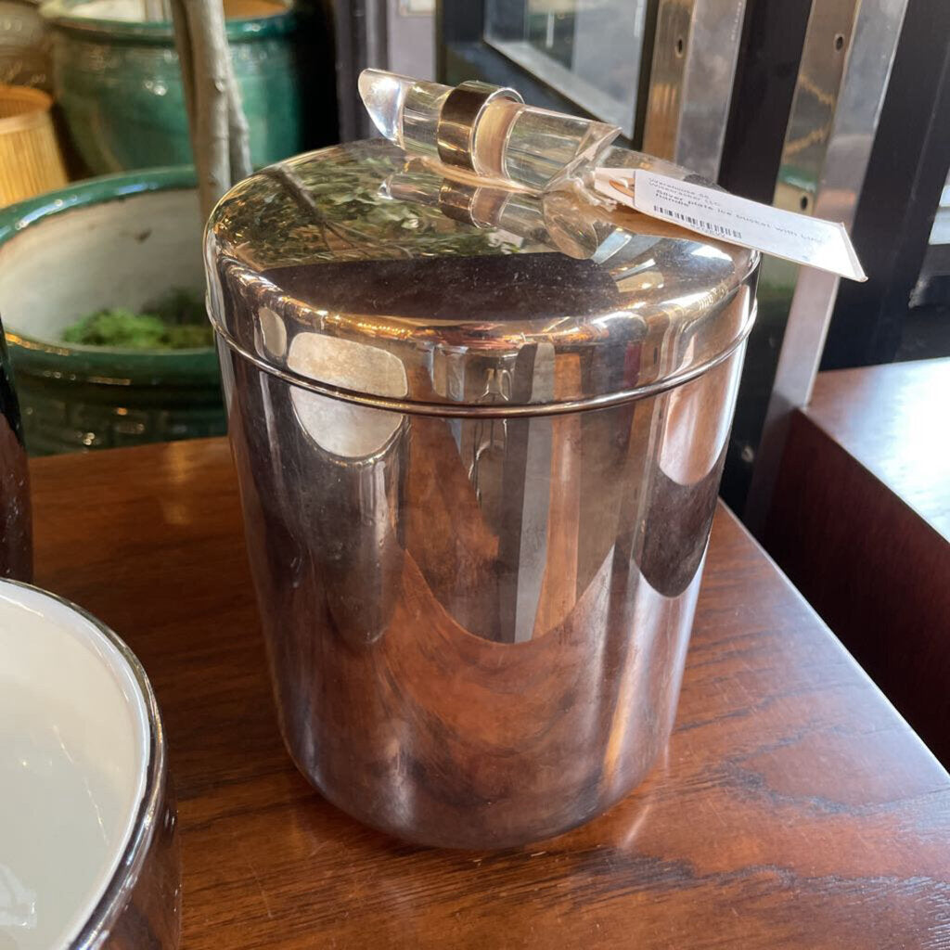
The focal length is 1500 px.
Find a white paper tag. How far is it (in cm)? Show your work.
Pixel: (735, 220)
Endpoints: (594, 173), (860, 262)
Apparent span = √((860 − 594)² + (262 − 173)²) = 280 px
True span ≈ 8.4 cm
Depth = focal length × true span / apparent span = 1500 × 8.4 / 280 = 45.0 cm
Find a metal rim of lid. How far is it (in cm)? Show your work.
Pixel: (488, 408)
Endpoints: (234, 352), (747, 337)
Apparent span = √((747 − 234)² + (352 − 337)²) = 513 px
True span ≈ 14.3 cm
Depth = focal length × true span / apparent span = 1500 × 14.3 / 513 = 41.8 cm
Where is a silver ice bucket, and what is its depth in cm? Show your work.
Pixel: (472, 478)
Endpoints: (430, 169), (510, 843)
Apparent span = √((510 − 430)² + (843 − 169)²) = 679 px
True span ≈ 20.2 cm
Depth = focal length × true span / apparent span = 1500 × 20.2 / 679 = 44.6 cm
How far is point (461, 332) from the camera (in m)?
0.40
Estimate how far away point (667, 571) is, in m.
0.48
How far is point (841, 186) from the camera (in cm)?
65.5
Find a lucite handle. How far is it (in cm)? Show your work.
Pixel: (484, 130)
Endpoints: (363, 97), (598, 157)
Apparent span = √((598 − 363)² + (157 − 97)²) = 243 px
True span ≈ 7.7 cm
Depth = focal length × true span / apparent span = 1500 × 7.7 / 243 = 47.5 cm
